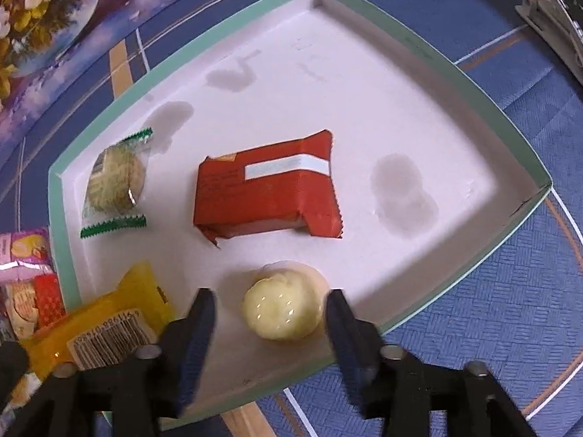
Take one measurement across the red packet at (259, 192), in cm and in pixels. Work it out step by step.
Actual span ≈ 7.2 cm
Edges: (194, 200), (333, 184)
Apparent span = sqrt((333 - 194)^2 + (200 - 184)^2) = 140 px
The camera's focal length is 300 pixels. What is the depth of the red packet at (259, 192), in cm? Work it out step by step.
Distance from the camera = focal length * actual span / apparent span = 300 * 7.2 / 140 = 15.4 cm
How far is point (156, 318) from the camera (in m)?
0.129
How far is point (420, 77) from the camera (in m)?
0.157
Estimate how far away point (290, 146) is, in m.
0.144
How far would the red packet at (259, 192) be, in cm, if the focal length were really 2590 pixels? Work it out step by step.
Distance from the camera = focal length * actual span / apparent span = 2590 * 7.2 / 140 = 133.2 cm
